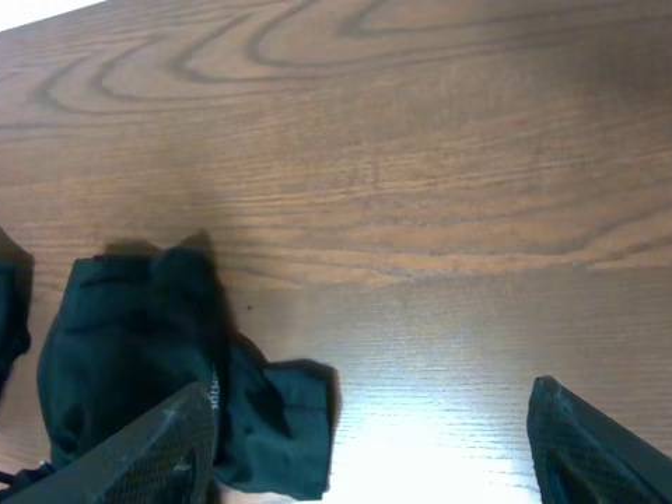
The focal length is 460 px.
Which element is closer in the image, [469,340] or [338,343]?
[469,340]

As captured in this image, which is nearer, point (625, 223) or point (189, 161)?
point (625, 223)

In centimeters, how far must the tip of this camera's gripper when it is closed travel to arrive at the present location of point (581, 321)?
30.9

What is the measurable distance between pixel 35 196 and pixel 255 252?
30.9cm

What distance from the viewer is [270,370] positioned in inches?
16.79

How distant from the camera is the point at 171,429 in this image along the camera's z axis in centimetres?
7.8

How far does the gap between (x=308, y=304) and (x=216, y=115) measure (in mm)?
222

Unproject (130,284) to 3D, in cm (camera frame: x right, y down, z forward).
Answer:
(-19.7, 3.2, 45.2)

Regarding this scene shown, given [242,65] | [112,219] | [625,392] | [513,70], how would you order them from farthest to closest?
[112,219]
[242,65]
[513,70]
[625,392]

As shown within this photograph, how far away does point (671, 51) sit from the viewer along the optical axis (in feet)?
1.094

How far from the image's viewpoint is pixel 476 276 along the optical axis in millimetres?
373

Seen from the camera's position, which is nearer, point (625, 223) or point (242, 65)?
point (625, 223)

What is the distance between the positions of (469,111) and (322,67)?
15.1cm

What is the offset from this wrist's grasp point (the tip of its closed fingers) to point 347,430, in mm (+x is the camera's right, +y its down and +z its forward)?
(5, 123, 307)

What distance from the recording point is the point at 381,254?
40.4 centimetres

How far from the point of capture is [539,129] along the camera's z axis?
36.4 centimetres

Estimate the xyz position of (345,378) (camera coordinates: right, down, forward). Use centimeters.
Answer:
(0.9, 11.3, 40.7)

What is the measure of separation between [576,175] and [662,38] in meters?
0.125

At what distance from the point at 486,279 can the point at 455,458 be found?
150 millimetres

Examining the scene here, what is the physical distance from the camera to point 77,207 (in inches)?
21.17

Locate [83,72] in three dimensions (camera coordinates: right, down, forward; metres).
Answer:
(-0.298, -0.213, 0.553)

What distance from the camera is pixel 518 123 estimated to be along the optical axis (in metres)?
0.371

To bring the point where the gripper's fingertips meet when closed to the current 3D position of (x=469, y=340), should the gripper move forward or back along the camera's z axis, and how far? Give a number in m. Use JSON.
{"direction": "forward", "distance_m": 0.276}

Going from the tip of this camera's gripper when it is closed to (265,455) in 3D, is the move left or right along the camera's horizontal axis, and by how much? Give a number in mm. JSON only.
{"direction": "left", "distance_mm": 67}

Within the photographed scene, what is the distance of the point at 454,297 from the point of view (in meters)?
0.378

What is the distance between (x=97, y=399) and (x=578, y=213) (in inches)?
17.23

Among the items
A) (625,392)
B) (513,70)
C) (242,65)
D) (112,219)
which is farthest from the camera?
(112,219)
